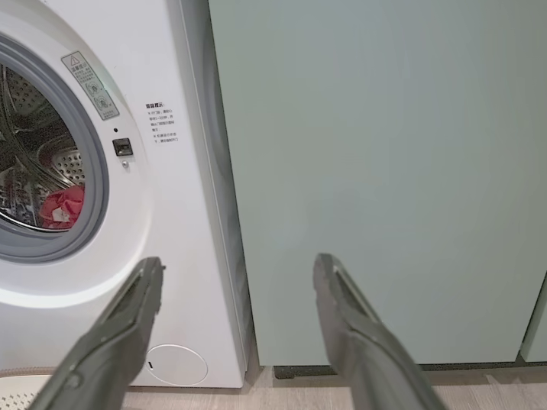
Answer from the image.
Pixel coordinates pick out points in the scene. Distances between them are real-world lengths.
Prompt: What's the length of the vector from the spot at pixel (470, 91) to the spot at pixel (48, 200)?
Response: 0.712 metres

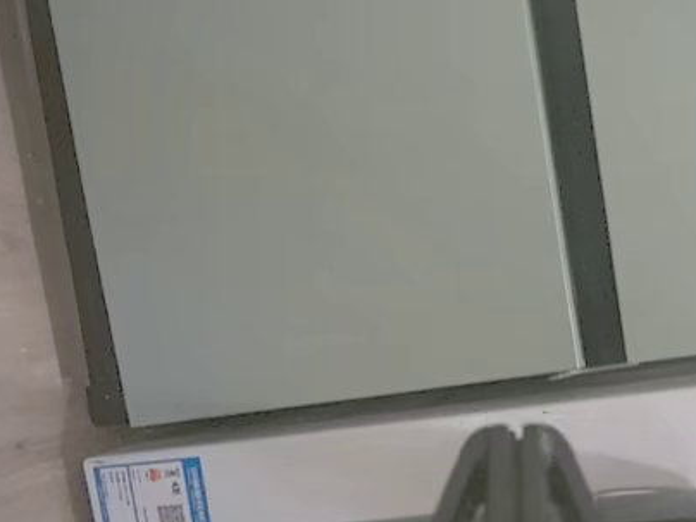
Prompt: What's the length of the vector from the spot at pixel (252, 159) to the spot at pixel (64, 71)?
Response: 0.181 metres

